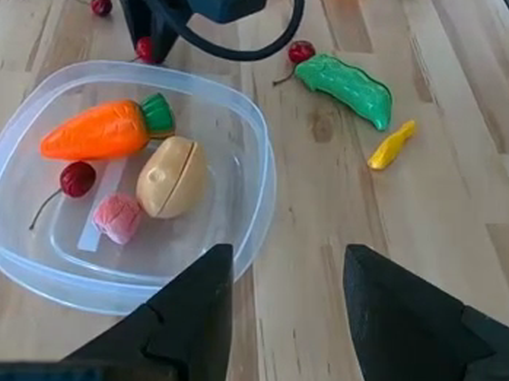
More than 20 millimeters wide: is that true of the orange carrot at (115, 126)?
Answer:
yep
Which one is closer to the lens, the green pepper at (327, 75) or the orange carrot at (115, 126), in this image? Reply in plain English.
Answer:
Closer: the orange carrot
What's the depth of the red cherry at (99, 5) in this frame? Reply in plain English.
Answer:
418 millimeters or so.
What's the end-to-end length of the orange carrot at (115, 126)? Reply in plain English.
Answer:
85 millimeters end to end.
